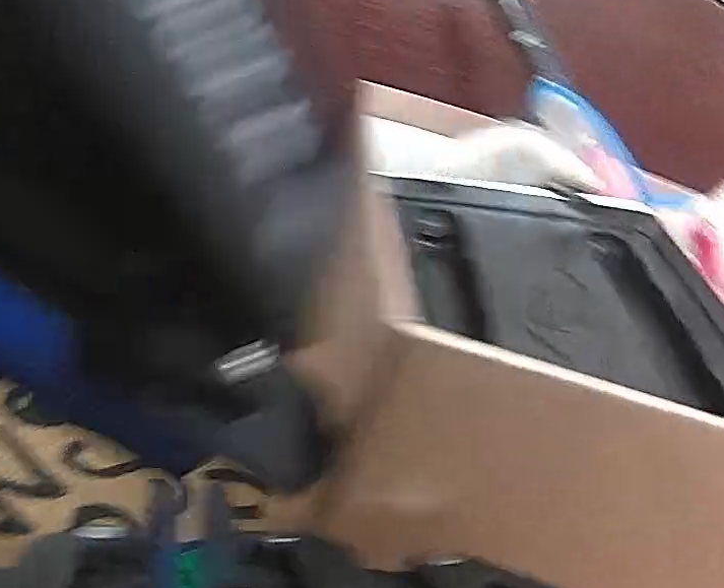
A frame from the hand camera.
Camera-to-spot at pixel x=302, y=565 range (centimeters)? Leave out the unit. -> 9
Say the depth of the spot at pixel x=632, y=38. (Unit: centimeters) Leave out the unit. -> 42
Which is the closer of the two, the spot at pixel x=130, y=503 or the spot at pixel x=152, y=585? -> spot at pixel x=152, y=585
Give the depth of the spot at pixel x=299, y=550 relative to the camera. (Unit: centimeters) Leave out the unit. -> 9
